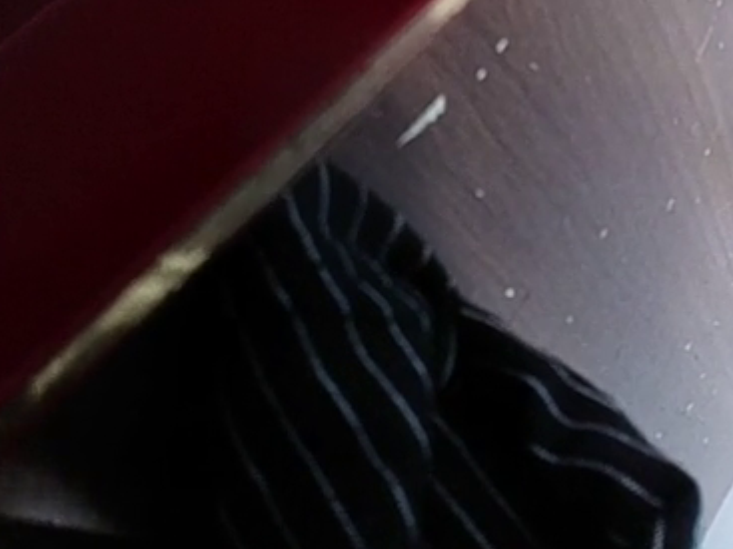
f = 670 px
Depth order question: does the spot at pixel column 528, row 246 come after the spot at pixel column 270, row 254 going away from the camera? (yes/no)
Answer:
Yes
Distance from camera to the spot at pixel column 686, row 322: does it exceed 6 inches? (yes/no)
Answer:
Yes
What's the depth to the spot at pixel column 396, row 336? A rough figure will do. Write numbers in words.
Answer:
Three inches
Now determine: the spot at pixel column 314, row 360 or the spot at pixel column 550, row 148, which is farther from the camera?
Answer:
The spot at pixel column 550, row 148
